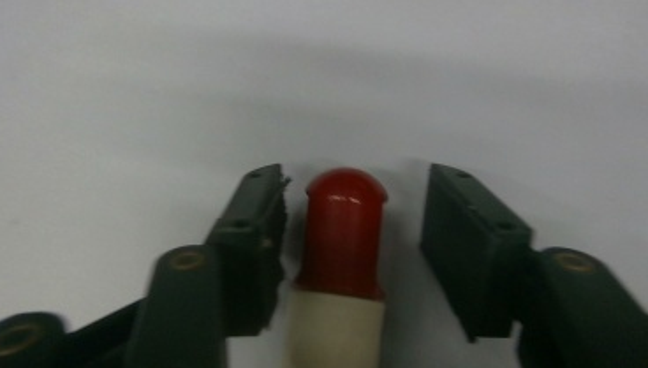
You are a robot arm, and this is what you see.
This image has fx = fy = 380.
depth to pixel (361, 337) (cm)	9
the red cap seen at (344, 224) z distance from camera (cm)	9
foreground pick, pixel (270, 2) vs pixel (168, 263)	pixel (168, 263)
